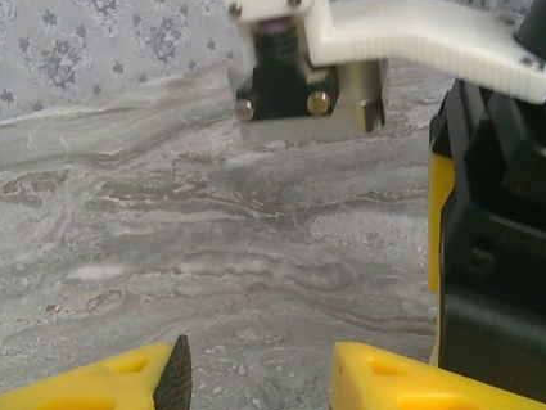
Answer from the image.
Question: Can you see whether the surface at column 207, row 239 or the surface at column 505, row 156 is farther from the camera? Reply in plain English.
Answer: Probably the surface at column 207, row 239.

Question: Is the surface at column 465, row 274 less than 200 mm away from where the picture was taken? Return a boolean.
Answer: True

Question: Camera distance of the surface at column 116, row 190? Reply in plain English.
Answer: The depth is 372 mm.

